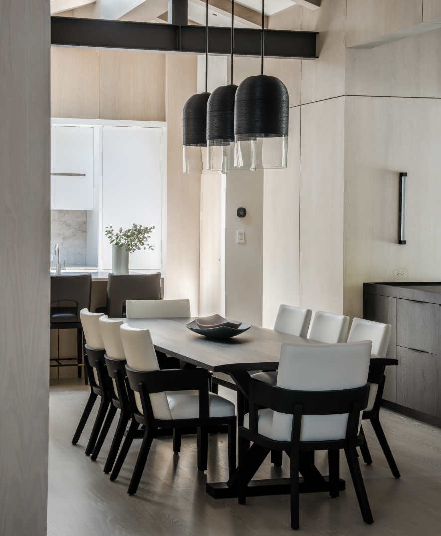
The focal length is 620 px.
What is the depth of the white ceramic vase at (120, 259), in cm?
615.2
